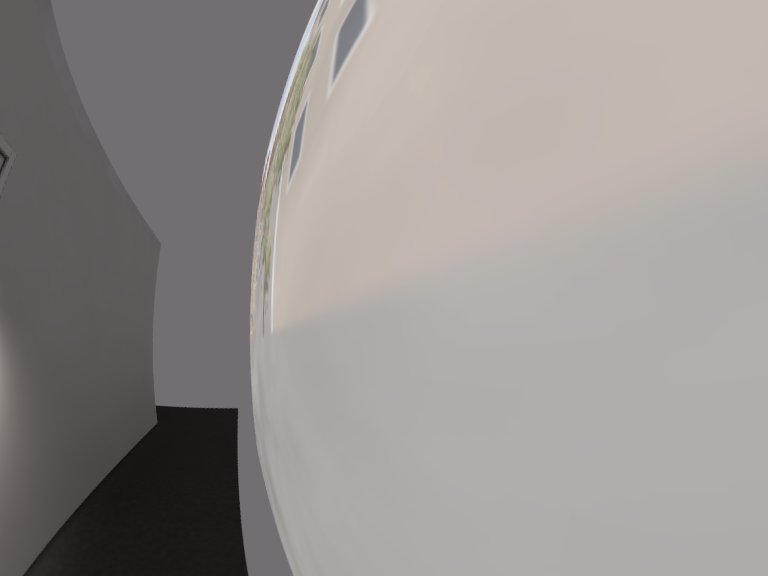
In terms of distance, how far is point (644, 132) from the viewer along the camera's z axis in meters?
0.06

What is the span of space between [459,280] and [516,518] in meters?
0.12

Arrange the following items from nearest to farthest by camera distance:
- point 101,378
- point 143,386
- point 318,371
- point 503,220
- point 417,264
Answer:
point 503,220
point 417,264
point 318,371
point 101,378
point 143,386

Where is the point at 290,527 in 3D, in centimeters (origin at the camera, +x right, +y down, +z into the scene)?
(-33.4, 85.6, 74.6)

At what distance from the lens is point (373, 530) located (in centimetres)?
19.9

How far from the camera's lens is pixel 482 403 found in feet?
0.38

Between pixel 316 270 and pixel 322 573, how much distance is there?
62.0 centimetres

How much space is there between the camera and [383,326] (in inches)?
7.98

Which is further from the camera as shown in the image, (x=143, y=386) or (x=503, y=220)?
(x=143, y=386)

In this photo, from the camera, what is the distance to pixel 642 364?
5.9cm

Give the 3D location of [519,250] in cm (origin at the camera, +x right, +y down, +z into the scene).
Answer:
(5.3, -1.5, 10.5)

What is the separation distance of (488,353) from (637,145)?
0.327 ft

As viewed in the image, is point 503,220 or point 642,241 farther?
point 503,220

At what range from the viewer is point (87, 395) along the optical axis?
1.37 meters

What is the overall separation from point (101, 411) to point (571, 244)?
324.4 centimetres

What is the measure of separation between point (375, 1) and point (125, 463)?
144.83 inches

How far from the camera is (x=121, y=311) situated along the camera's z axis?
2.26m

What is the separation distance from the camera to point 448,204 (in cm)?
14.5

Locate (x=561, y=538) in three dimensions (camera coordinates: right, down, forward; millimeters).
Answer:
(68, 95, 65)

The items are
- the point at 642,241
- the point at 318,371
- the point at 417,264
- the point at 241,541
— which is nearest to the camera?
the point at 642,241

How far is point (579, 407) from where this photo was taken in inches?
2.98

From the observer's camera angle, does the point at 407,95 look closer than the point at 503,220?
No

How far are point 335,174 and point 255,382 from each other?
224.9 cm
